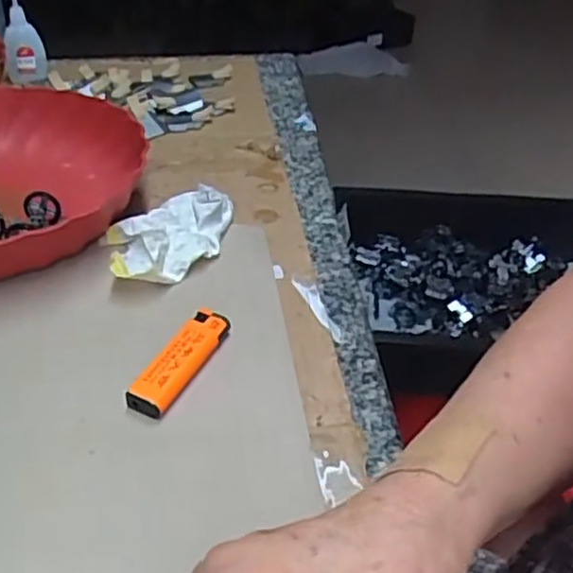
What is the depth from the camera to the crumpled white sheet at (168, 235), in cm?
50.5
